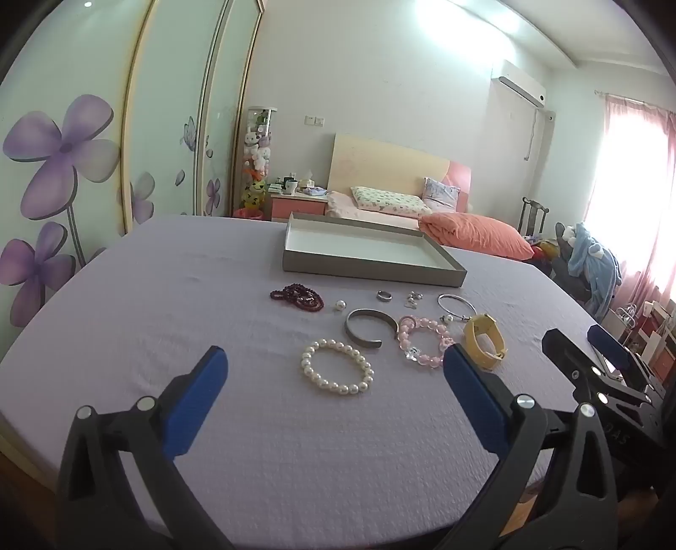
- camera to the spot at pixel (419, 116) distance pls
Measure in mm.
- The z-distance from the camera to the spot at pixel (419, 116) is 2102 millimetres.
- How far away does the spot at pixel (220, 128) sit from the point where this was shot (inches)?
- The camera sees the spot at pixel (220, 128) at a depth of 60.3 inches.
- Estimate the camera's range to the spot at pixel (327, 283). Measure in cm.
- In this image, the depth of the spot at pixel (327, 283) is roughly 38.7 centimetres.
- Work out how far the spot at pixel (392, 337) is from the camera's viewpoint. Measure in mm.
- The depth of the spot at pixel (392, 337) is 302 millimetres.
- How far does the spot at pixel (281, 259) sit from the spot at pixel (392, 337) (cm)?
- From the spot at pixel (392, 337) to the spot at pixel (281, 259) it is 22.7 centimetres.
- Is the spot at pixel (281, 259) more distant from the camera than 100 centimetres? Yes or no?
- no
